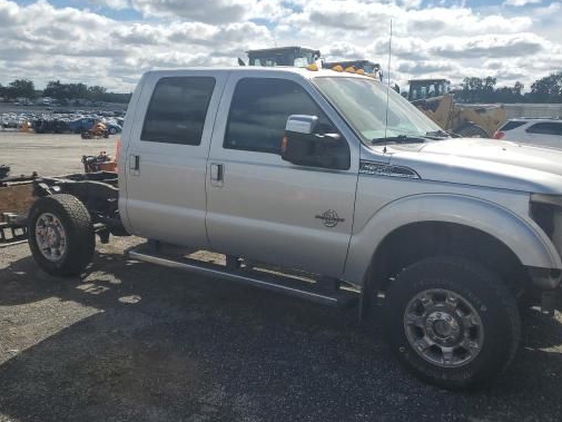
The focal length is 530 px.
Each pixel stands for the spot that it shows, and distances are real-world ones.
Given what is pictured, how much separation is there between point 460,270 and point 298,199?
129 centimetres

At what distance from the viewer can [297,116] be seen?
3.62 m

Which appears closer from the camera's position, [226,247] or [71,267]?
[226,247]

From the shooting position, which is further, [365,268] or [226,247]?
[226,247]

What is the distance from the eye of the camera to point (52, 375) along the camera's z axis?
142 inches

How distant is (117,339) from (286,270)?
5.65 feet

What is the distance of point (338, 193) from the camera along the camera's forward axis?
3805 millimetres

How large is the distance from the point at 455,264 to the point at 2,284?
446 cm

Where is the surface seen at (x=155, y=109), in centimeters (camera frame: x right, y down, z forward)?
(-115, -93, 497)

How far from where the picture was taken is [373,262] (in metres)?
3.75

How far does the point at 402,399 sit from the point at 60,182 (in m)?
4.64

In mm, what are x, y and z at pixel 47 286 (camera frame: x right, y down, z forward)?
(-2320, 753, 5389)

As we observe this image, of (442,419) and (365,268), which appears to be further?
(365,268)

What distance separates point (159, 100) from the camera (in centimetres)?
495

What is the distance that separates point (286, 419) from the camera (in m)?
3.10

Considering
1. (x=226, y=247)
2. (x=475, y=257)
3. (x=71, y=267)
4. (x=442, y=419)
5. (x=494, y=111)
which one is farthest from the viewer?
(x=494, y=111)

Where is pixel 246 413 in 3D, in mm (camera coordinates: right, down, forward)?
(-203, 1199, 3152)

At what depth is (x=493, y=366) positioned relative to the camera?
320 centimetres

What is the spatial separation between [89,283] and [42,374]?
1960 mm

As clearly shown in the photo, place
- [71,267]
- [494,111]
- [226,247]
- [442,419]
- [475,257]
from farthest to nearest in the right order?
[494,111] > [71,267] > [226,247] > [475,257] > [442,419]

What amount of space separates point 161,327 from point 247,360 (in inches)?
36.5

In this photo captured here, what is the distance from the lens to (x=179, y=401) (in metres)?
3.28

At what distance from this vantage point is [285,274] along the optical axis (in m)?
5.21
